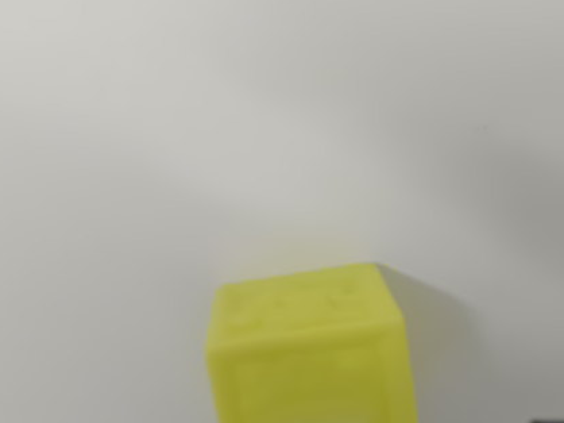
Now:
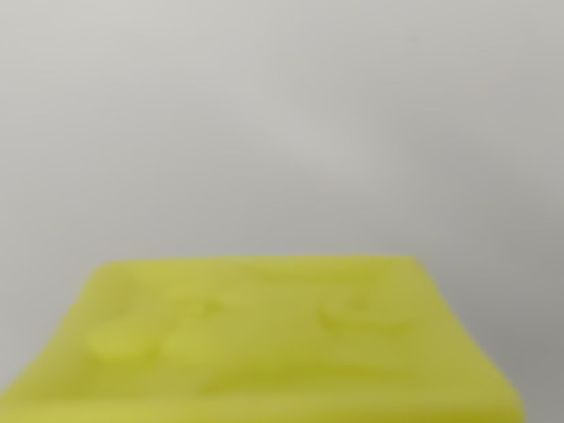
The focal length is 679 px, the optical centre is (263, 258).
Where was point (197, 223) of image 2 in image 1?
hidden
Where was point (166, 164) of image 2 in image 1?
[183, 326]
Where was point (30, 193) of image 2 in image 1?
[15, 388]
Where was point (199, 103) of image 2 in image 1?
[213, 245]
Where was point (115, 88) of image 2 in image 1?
[103, 243]
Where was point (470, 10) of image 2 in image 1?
[561, 75]
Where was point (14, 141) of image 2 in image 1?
out of view
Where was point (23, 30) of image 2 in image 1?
out of view
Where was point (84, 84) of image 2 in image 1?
[62, 244]
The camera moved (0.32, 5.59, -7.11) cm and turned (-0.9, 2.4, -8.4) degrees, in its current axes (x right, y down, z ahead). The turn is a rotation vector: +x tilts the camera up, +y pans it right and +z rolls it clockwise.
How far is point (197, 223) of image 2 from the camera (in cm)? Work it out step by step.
Same point in image 1: hidden, so can't triangulate
Estimated depth ≈ 30.4 cm
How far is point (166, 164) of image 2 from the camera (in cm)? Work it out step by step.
Same point in image 1: (183, 326)
Lens distortion: small
Without the rotation = (183, 326) rotated by (0.9, -2.4, 8.4) degrees = (146, 301)
Parallax in y = 301 - 164 = 137 px
Pixels from centre = 301 - 258 = 43 px
Depth = (focal length × move down - pixels from centre × move ahead) / parallax = (679 × 5.59 - 43 × (-7.11)) / 137 = (3795.61 - (-305.73)) / 137 = 4101.34 / 137 = 29.9 cm
